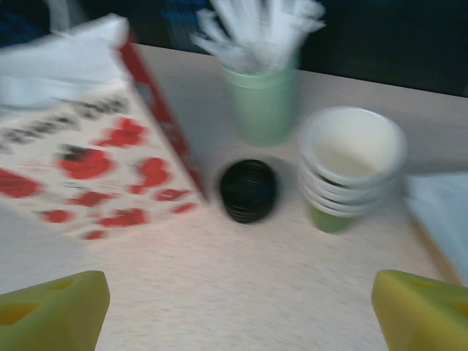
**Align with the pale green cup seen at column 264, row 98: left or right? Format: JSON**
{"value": "right"}

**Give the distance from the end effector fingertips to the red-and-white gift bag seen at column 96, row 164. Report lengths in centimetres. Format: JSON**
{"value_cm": 27.3}

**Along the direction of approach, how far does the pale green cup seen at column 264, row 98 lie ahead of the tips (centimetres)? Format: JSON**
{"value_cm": 35.2}

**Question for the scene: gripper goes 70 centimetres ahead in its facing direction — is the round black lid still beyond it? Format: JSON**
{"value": false}

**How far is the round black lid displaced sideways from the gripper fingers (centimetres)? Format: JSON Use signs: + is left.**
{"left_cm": -1.6}

